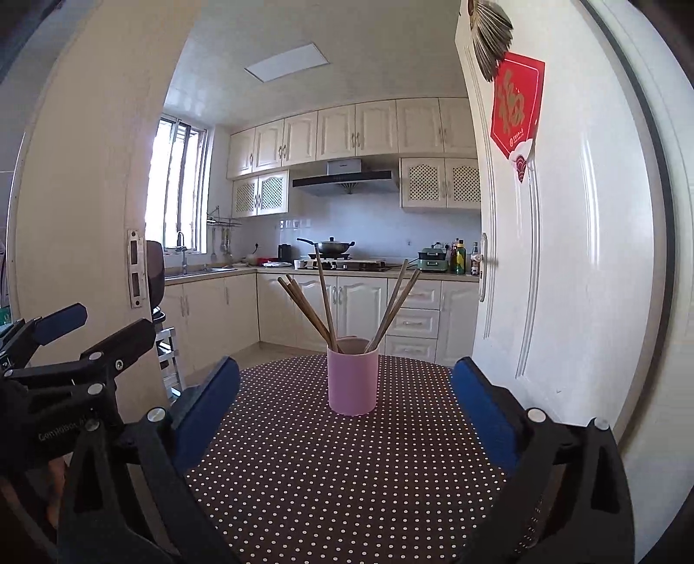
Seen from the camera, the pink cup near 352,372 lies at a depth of 36.9 centimetres.
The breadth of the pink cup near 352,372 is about 7.4 centimetres.
